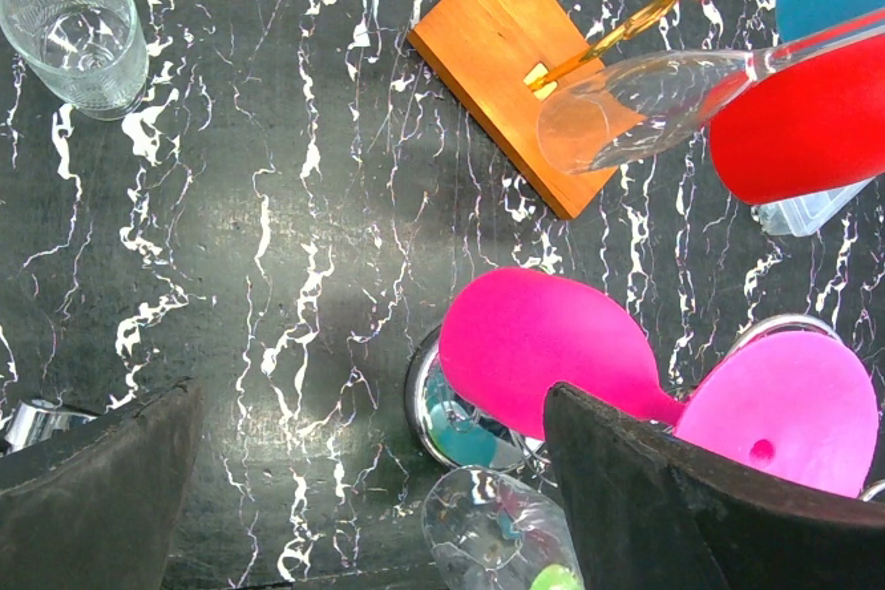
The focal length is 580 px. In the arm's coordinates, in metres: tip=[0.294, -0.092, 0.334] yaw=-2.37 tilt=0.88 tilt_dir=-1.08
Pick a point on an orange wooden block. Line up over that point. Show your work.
Orange wooden block: at (483, 37)
Spot straight below the gripper: (250, 328)
Offset right in the image: about 0.186 m
Offset up in the image: about 0.239 m
Image right, in the arm's axes = (cos(yaw), sin(yaw)) = (cos(-2.37), sin(-2.37)) = (-0.717, -0.697)
Image up, in the arm's axes = (-sin(yaw), cos(yaw)) = (0.697, -0.717)
Move = offset right * image right + offset up * image up = 0.186 * (-0.717, -0.697) + 0.239 * (0.697, -0.717) = (0.033, -0.301) m
New position = tip + move = (0.294, -0.092) + (0.033, -0.301) = (0.327, -0.393) m
Distance to move = sqrt(0.033^2 + (-0.301)^2) = 0.303 m
Already lined up (within 0.02 m)? 0.303 >= 0.02, so no
